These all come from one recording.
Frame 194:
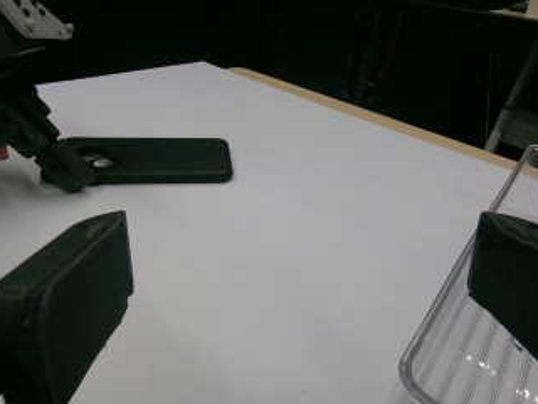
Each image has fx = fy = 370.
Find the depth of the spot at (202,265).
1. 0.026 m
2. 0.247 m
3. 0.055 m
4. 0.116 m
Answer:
2. 0.247 m
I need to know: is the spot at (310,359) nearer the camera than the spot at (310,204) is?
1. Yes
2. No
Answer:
1. Yes
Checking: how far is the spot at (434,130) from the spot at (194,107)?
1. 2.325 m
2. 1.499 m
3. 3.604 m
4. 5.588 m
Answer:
2. 1.499 m
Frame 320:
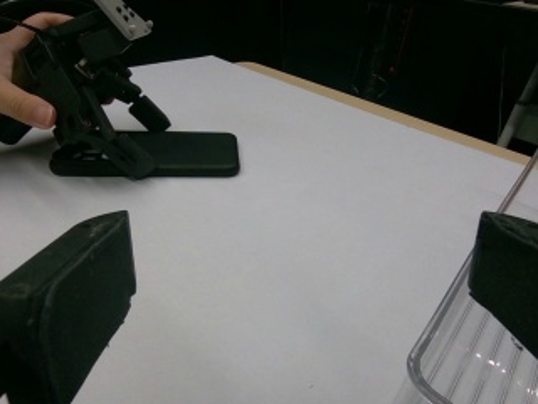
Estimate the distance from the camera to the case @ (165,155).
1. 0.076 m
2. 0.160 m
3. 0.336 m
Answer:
3. 0.336 m
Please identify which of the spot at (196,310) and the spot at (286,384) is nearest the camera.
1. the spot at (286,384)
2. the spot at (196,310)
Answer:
1. the spot at (286,384)
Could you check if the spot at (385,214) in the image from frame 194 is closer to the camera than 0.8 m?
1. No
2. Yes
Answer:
2. Yes
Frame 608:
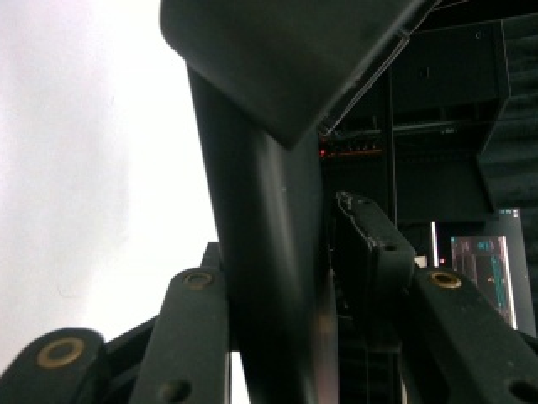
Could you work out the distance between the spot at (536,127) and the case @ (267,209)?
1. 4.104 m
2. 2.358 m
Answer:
2. 2.358 m
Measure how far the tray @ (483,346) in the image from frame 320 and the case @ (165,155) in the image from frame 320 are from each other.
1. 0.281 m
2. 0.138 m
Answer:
1. 0.281 m
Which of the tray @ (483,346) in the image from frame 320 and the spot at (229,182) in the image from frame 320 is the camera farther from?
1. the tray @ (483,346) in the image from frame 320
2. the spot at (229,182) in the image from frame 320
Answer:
2. the spot at (229,182) in the image from frame 320
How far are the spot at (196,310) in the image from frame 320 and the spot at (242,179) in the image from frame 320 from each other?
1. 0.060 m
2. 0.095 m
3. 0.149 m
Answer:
3. 0.149 m
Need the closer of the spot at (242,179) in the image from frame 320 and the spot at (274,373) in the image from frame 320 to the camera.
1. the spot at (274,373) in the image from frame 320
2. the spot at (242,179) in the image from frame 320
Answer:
1. the spot at (274,373) in the image from frame 320
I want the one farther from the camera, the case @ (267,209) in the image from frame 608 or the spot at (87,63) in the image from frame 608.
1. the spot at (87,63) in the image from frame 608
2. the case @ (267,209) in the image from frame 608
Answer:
1. the spot at (87,63) in the image from frame 608
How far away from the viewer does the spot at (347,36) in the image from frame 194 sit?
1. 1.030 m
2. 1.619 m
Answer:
2. 1.619 m
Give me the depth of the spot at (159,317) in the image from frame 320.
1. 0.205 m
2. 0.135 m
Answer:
1. 0.205 m
